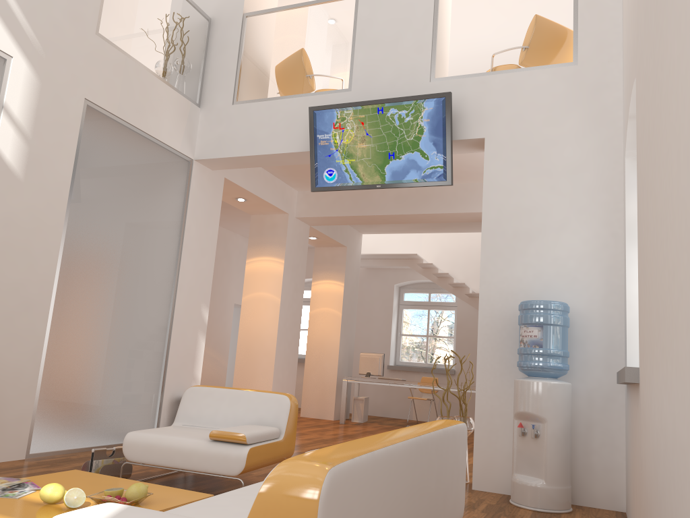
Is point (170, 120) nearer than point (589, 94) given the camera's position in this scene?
No

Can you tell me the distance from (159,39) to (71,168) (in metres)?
1.84

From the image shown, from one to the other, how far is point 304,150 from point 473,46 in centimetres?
189

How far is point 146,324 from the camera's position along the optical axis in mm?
5893

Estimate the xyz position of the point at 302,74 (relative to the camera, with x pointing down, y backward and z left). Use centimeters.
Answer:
(-193, -625, 45)

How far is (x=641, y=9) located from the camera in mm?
2953

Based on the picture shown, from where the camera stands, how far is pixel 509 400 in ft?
15.8

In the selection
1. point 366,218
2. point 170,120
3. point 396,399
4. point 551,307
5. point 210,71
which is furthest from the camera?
point 396,399

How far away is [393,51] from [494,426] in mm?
3619

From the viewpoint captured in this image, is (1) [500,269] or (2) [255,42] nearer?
(1) [500,269]

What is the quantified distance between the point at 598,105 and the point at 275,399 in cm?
357

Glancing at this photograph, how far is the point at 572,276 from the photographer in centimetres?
483

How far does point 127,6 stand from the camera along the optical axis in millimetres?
5638

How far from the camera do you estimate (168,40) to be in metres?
6.18

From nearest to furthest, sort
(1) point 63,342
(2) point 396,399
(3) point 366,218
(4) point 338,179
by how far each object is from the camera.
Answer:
(1) point 63,342
(4) point 338,179
(3) point 366,218
(2) point 396,399

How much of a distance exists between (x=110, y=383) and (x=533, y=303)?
12.4 ft

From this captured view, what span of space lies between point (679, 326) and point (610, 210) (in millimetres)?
3468

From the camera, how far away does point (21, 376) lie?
4.59 meters

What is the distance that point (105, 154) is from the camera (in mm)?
5393

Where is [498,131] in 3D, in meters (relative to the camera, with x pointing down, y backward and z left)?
(-1.13, -5.30, -1.37)

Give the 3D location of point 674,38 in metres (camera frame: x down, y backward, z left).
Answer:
(-0.64, -1.75, -0.96)

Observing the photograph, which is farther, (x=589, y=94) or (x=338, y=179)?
(x=338, y=179)

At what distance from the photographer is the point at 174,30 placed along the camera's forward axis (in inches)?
247
